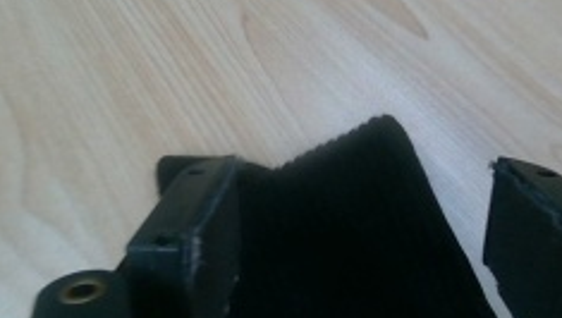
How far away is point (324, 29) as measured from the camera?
206 mm

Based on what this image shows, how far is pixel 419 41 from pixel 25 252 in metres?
0.16

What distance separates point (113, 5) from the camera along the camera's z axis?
0.733 feet

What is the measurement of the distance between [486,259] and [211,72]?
0.421 ft

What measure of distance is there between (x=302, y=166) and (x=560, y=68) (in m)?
0.10

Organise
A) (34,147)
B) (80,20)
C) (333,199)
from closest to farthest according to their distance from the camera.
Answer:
1. (333,199)
2. (34,147)
3. (80,20)

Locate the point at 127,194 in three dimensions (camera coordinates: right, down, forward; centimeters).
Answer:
(-5.3, 1.3, 18.6)

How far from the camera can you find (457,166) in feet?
0.57

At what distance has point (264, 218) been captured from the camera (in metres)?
0.17

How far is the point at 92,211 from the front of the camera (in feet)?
0.61

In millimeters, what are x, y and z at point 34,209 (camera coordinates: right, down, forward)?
(-87, 18, 188)

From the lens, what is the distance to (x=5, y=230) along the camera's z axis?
0.19 m

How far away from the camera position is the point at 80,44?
0.712 ft

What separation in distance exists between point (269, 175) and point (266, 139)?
0.02 metres

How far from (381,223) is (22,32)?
0.17 metres

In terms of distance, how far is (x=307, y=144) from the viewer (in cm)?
18.6

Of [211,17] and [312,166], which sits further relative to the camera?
[211,17]

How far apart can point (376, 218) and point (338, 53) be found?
0.228ft

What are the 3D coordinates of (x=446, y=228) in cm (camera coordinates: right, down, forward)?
(5.4, 2.3, 16.5)

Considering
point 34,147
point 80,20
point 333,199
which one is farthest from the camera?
point 80,20

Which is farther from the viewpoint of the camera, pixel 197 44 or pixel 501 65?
pixel 197 44

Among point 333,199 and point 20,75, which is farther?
point 20,75

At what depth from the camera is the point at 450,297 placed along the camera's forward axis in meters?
0.15
